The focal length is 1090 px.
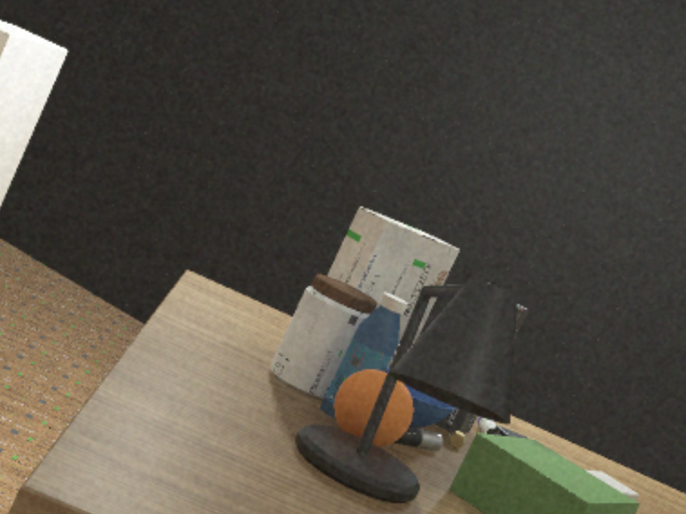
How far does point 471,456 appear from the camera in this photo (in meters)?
1.132

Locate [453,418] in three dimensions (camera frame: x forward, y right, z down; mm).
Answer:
(1411, 143, 209)

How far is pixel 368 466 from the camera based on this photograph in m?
1.020

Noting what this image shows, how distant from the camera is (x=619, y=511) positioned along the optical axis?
1.122 meters

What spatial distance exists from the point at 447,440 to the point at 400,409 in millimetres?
250

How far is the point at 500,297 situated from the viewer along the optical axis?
81.8 centimetres

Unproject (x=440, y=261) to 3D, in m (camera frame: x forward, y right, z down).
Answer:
(1.472, 0.132, 0.006)

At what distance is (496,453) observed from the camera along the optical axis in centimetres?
111.6

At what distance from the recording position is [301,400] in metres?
1.222

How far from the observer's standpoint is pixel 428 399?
1383 millimetres

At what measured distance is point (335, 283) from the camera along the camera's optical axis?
4.185 feet

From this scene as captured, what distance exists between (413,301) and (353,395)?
354mm

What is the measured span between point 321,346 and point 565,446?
0.619 meters

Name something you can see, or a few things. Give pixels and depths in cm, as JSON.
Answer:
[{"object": "jar", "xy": [319, 335], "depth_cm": 124.0}, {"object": "box", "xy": [543, 498], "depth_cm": 107.8}, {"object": "bottle", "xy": [370, 346], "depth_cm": 120.2}]

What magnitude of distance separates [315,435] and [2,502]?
75.54 inches
